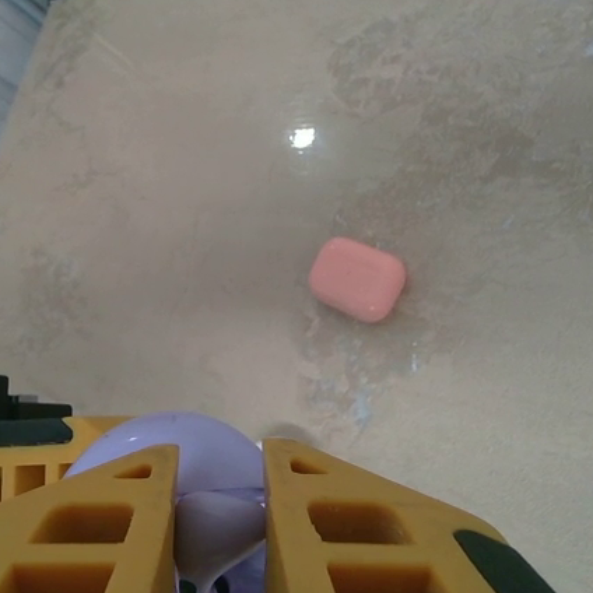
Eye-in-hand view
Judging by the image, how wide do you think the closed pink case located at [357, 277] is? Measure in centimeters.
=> 6.0 centimeters
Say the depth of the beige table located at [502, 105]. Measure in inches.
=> 13.5 inches
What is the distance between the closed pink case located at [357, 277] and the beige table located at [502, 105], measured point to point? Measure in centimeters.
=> 14.3 centimeters
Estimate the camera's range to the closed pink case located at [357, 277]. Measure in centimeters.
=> 34.2 centimeters
